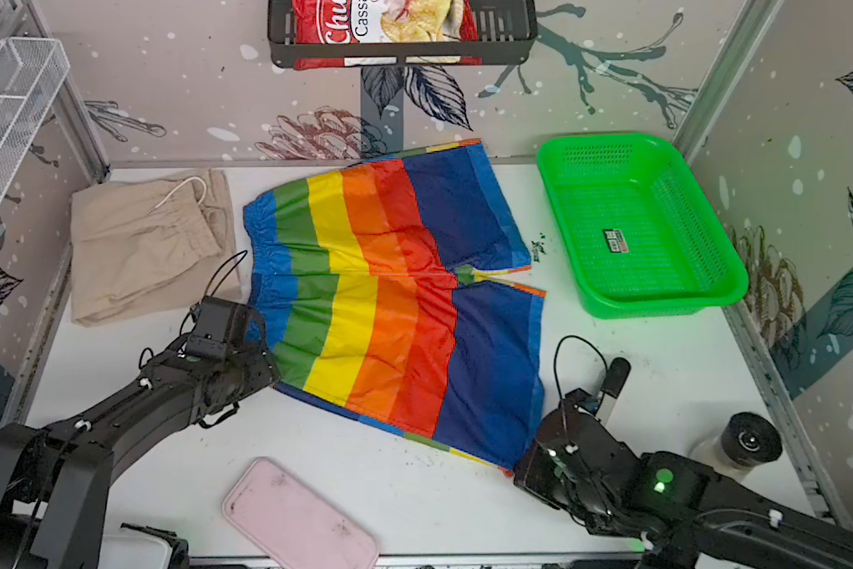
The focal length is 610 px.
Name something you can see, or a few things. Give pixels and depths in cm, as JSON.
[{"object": "pink plastic tray", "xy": [297, 529], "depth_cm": 77.6}]
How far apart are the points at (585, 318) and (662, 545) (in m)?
0.463
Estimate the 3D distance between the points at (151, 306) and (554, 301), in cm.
67.4
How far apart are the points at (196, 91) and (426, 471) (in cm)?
78.9
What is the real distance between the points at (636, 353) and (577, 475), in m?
0.381
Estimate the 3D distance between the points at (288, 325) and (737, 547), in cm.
63.4
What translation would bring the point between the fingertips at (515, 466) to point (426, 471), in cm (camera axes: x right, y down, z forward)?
-12.3, 1.0, 0.6
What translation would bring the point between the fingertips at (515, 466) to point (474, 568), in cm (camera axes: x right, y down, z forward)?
-6.9, 10.3, -6.5
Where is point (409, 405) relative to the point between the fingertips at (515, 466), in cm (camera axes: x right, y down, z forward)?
-14.2, -6.6, 5.9
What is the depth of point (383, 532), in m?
0.793
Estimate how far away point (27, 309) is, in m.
1.042
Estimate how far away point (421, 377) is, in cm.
93.5
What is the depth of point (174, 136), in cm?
124.5
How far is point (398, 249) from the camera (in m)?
1.062
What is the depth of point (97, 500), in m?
0.447
